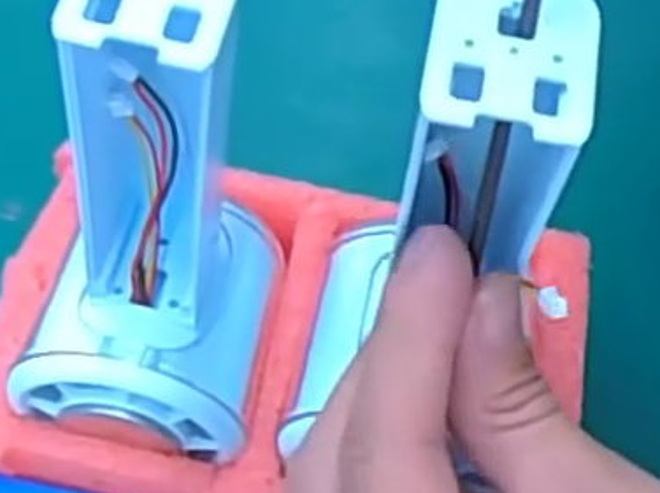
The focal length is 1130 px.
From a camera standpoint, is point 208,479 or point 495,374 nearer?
point 495,374

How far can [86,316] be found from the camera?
0.25 meters

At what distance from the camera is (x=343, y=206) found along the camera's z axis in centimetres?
30.2

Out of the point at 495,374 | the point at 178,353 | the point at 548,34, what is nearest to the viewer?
the point at 548,34

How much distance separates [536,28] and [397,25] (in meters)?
0.22

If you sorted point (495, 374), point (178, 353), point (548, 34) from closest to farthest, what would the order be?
point (548, 34), point (495, 374), point (178, 353)

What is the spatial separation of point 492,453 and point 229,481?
0.09m

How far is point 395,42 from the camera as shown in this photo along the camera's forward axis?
1.271 ft

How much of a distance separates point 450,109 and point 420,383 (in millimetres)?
45

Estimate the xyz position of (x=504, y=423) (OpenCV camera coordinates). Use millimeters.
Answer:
(30, 31, 196)

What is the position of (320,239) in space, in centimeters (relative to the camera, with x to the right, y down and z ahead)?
(-0.3, -0.2, 29.5)

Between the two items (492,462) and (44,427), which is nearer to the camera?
(492,462)

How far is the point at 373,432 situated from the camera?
182 millimetres

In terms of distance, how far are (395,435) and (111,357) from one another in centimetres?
8.6

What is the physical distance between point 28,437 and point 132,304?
42 mm

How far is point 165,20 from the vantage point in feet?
0.57

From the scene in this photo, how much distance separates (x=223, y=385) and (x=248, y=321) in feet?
0.07

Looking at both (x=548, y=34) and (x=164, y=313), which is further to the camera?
(x=164, y=313)

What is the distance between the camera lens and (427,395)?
0.18 metres

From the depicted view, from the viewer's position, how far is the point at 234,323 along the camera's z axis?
10.43 inches

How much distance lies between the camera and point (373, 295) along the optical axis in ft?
0.88

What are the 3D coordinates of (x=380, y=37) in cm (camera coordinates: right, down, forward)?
(1.7, -7.2, 38.9)

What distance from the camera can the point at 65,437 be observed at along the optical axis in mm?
264
